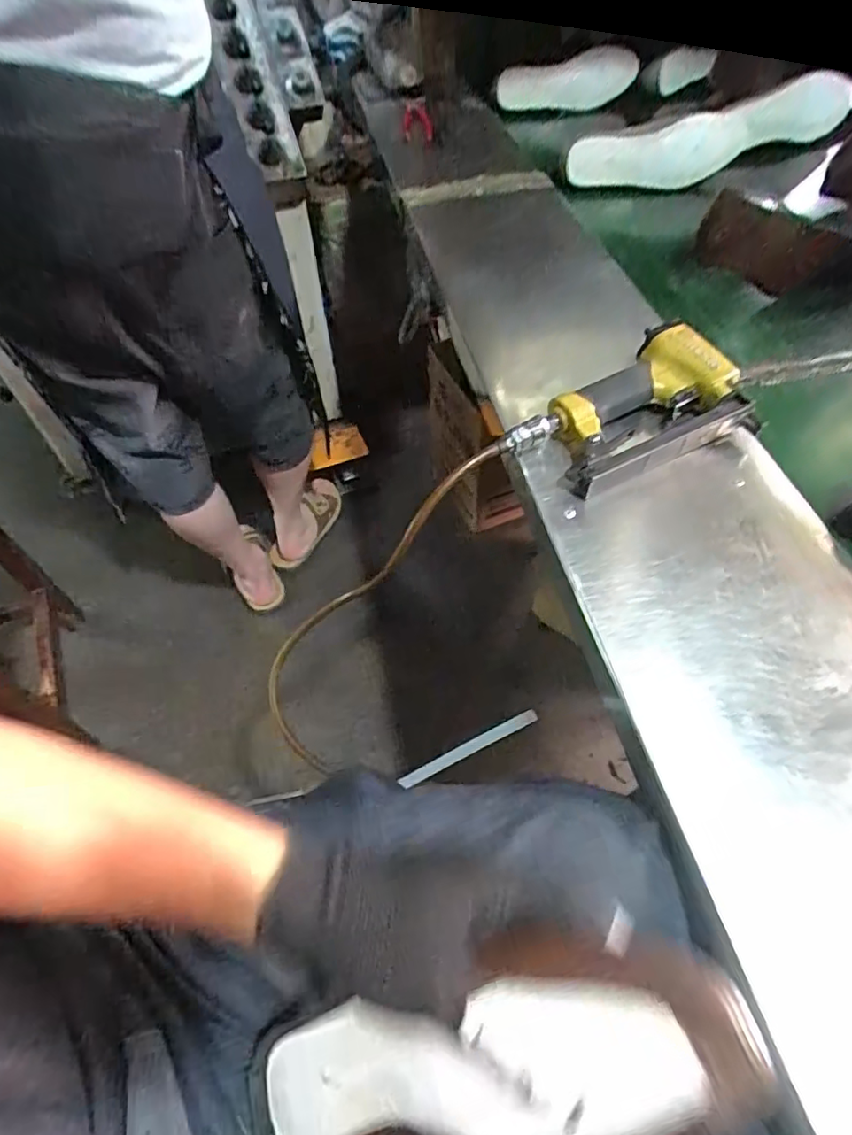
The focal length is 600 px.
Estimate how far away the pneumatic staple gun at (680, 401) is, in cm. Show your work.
Edge pixels: (563, 443), (731, 360)
Actual size ≈ 17.4 cm
Apparent size = sqrt((731 - 563)^2 + (443 - 360)^2) = 187 px
Distance from the camera = focal length * actual size / apparent size = 600 * 17.4 / 187 = 55.8 cm
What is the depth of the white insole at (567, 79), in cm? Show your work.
Edge pixels: (494, 103), (640, 67)
Actual size ≈ 29.7 cm
Apparent size = sqrt((640 - 494)^2 + (103 - 67)^2) = 150 px
Distance from the camera = focal length * actual size / apparent size = 600 * 29.7 / 150 = 118.8 cm
